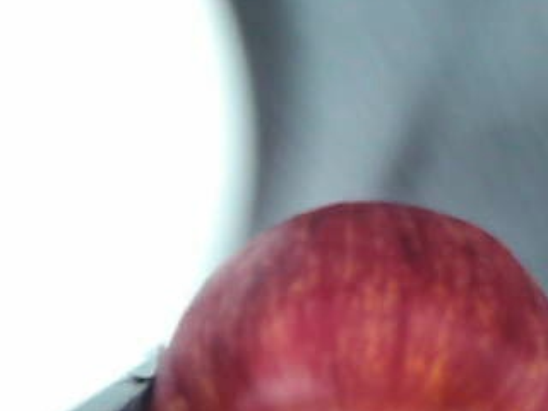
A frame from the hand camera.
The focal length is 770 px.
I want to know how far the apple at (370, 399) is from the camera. 93 millimeters
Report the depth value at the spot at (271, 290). 102 millimeters
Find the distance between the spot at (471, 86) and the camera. 195 millimeters
